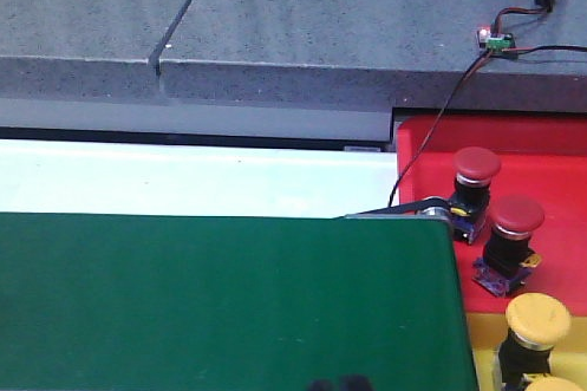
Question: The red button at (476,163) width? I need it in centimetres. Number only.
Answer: 3.5

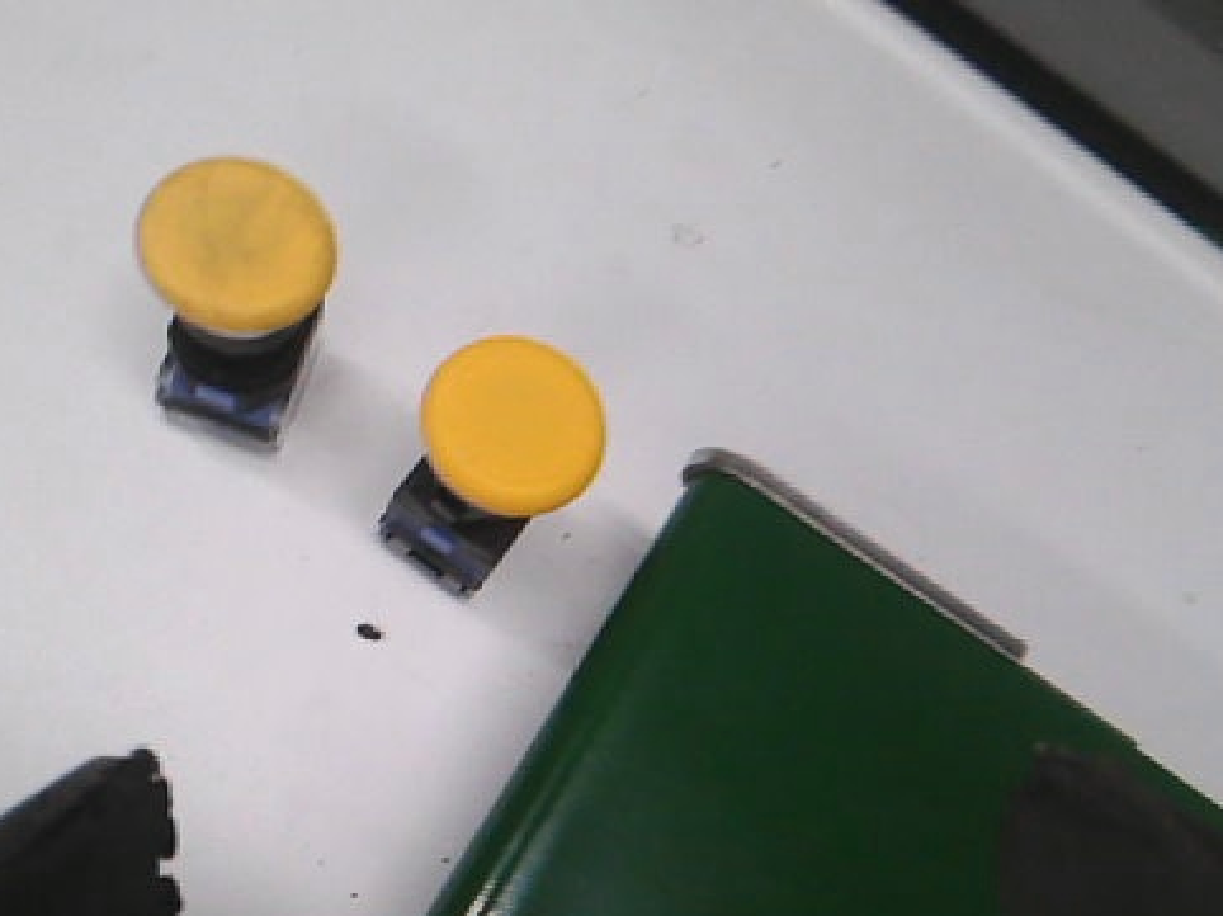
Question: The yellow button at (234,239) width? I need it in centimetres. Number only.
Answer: 3.7

